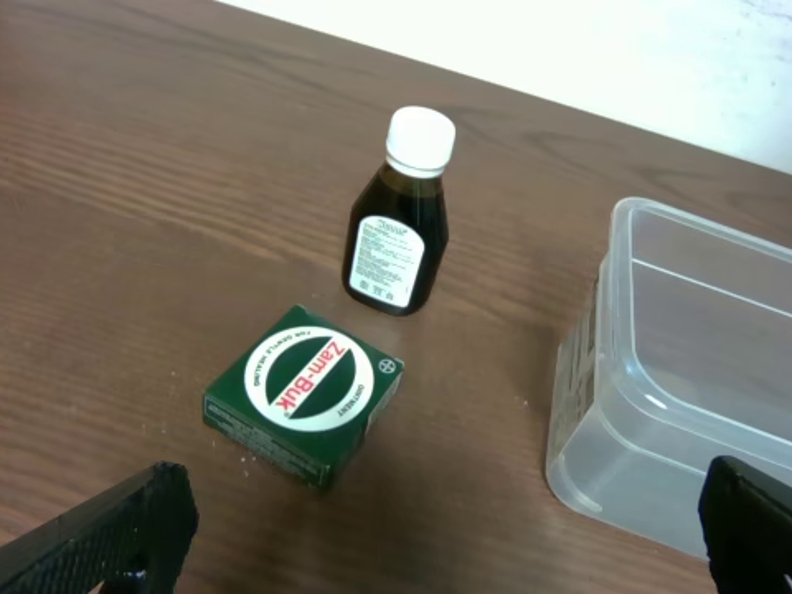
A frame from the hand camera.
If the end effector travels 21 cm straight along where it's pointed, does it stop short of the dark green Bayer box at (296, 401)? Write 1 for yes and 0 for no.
0

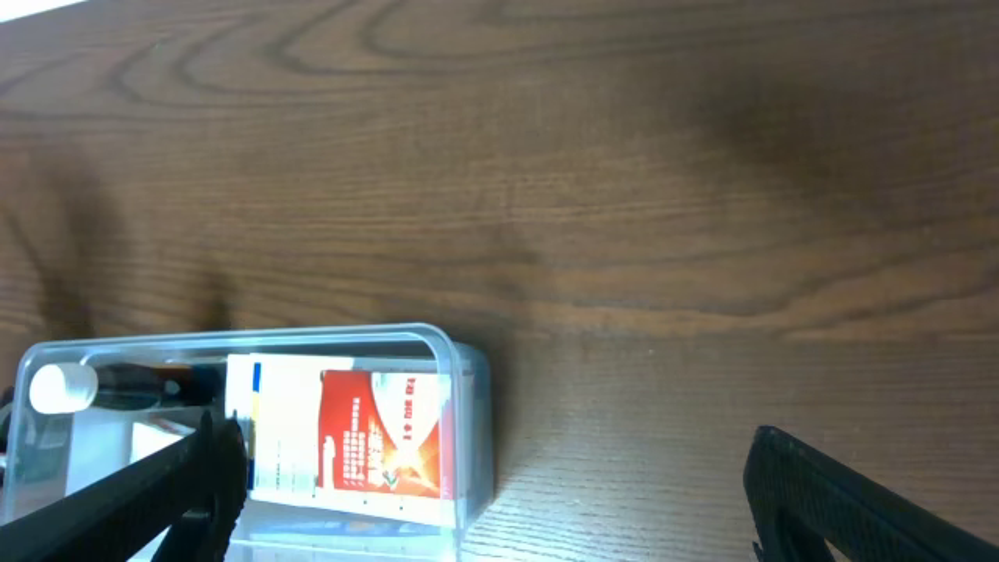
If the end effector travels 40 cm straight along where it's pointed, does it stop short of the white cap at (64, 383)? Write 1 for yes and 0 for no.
0

